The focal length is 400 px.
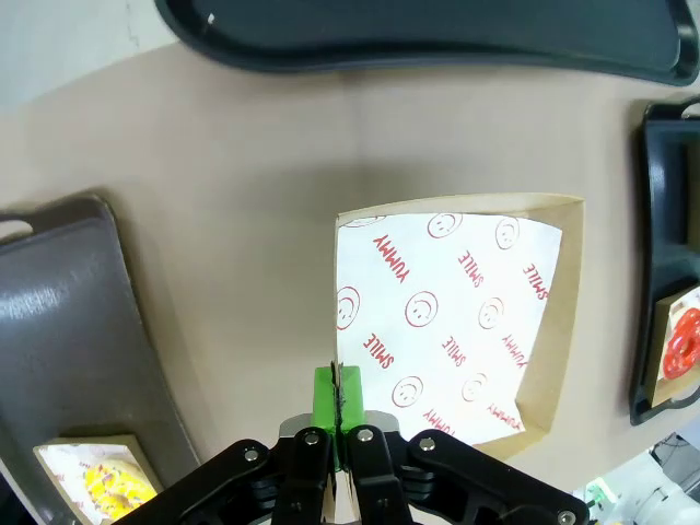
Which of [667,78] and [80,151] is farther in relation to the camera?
[667,78]

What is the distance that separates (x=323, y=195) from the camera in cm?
30.2

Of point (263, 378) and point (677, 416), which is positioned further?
point (677, 416)

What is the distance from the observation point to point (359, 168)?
0.300 metres

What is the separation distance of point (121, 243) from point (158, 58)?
15.4 centimetres

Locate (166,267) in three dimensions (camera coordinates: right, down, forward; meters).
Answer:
(-0.149, 0.000, 0.299)

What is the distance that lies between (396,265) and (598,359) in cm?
35.6

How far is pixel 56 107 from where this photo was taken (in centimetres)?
25.6

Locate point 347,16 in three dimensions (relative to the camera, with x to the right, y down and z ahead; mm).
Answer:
(-2, -199, 270)

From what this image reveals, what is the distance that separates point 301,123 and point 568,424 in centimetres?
43.0

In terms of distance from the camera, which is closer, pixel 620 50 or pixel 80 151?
pixel 80 151

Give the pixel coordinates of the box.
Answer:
[448, 317]

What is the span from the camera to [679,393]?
1.305 ft

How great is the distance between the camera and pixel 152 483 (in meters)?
0.311

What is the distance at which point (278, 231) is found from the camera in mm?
304

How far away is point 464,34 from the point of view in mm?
283

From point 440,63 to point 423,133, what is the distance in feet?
0.201

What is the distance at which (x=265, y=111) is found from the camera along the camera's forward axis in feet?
0.925
